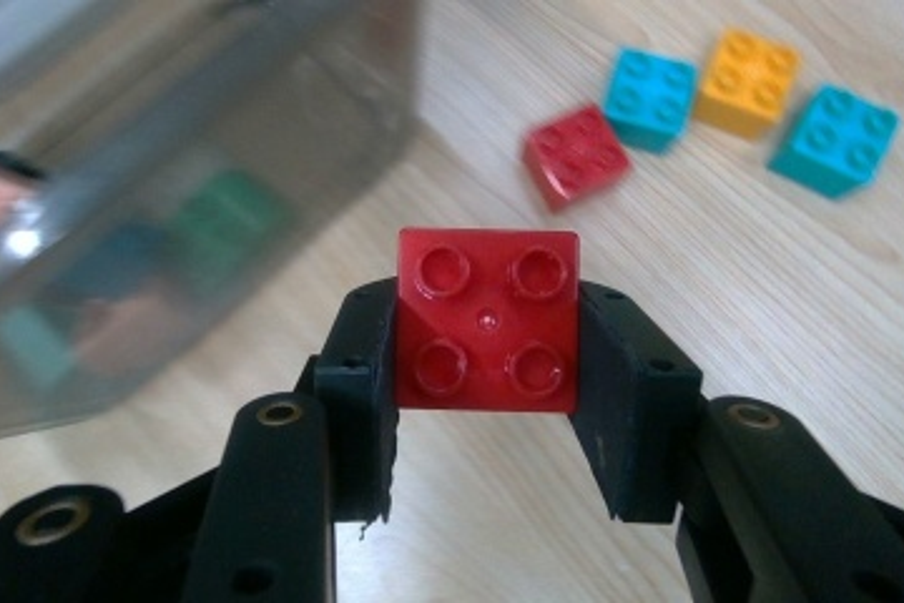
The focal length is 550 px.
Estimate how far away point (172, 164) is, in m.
0.104
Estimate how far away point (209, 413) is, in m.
0.217
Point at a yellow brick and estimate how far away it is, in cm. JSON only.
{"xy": [749, 74], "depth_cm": 21.3}
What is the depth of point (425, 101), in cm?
23.8
